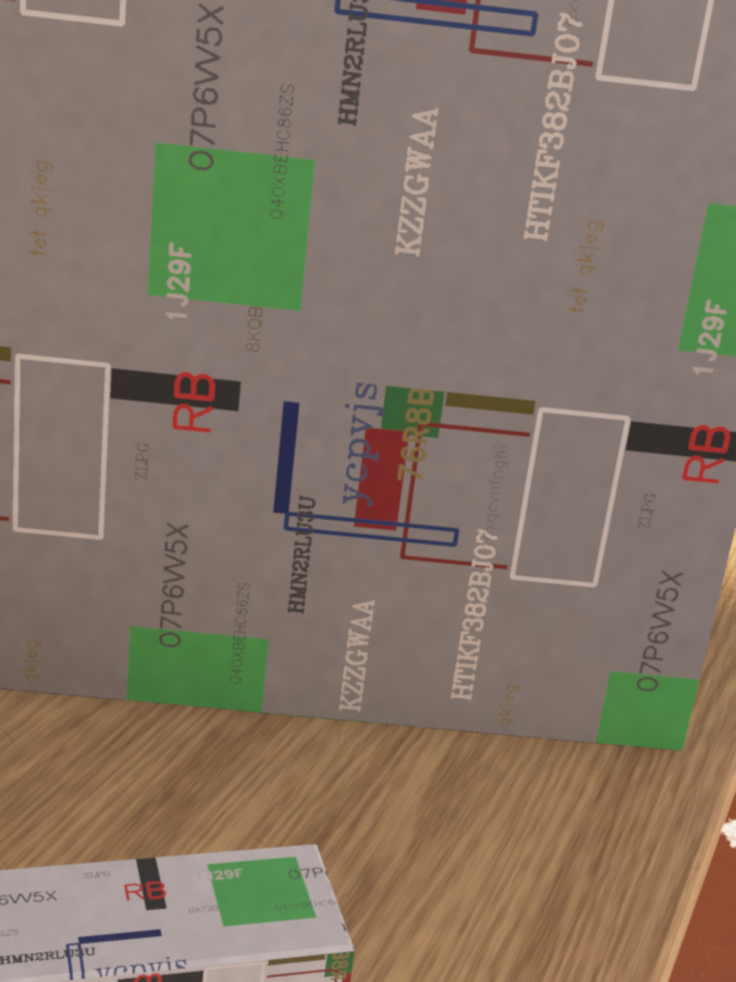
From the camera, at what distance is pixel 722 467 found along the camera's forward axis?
418 millimetres

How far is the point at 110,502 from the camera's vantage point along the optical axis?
0.422 m

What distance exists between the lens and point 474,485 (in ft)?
1.379

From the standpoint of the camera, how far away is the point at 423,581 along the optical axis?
17.05 inches

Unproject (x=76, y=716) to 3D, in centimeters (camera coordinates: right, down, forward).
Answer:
(-8.3, 6.4, 44.1)

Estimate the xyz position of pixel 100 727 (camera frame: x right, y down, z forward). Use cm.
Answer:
(-7.5, 6.7, 43.7)

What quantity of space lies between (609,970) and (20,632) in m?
0.186

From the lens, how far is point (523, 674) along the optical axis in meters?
0.446

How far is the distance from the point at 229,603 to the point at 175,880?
0.533 feet

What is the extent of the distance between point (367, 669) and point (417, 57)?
0.172 metres

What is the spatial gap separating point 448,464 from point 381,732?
86 mm

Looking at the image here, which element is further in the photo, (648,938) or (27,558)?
(27,558)

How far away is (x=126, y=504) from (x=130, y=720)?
6.5 cm

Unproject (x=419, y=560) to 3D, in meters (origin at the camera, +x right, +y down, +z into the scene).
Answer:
(0.014, 0.019, 0.430)

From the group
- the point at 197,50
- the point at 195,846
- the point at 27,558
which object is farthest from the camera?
the point at 27,558

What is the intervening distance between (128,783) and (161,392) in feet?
0.344

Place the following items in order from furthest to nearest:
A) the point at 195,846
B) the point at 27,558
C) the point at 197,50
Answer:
the point at 27,558
the point at 195,846
the point at 197,50

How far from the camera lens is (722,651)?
0.515m

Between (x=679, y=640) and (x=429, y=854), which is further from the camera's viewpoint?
(x=679, y=640)

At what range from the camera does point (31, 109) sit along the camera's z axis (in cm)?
37.6

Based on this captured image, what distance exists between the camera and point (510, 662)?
44.4 centimetres

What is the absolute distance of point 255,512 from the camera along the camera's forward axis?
0.424 metres

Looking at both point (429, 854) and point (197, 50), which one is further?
point (429, 854)
